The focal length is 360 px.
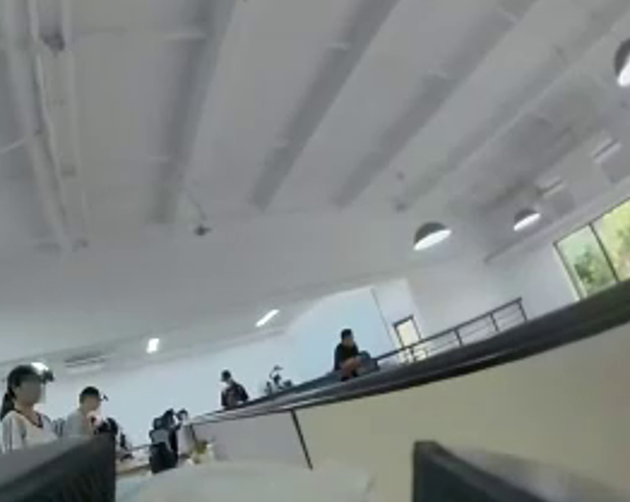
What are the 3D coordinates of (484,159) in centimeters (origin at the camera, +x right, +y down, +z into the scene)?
(263.0, -140.3, 540.1)

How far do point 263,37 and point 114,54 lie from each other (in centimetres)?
124.4

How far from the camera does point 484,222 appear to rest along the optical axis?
6802mm

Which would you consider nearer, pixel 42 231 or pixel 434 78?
pixel 42 231

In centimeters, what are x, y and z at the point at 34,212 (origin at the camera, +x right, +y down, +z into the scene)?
(-295.9, -43.9, 317.5)

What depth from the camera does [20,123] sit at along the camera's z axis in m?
2.14

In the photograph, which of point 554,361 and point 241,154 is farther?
point 241,154

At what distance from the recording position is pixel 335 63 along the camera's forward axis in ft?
11.28

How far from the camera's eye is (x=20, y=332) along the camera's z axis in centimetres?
332.8

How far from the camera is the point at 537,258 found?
6705mm

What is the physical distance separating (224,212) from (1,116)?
3.02 metres

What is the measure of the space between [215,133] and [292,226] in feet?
6.47

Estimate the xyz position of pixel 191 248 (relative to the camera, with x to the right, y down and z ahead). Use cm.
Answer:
(-159.7, -3.6, 450.9)

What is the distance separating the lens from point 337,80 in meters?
3.49

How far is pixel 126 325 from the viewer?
12.738 feet

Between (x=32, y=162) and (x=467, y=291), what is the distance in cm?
662.3

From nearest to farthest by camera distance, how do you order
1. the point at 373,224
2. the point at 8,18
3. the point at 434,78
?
the point at 8,18 < the point at 434,78 < the point at 373,224

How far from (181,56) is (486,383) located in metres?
3.10

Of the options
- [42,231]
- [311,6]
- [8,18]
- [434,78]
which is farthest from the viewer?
[434,78]

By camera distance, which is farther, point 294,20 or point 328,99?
point 328,99

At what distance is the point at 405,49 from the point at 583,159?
362.5cm

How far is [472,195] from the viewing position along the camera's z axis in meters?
6.32

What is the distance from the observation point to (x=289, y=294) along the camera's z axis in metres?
4.89
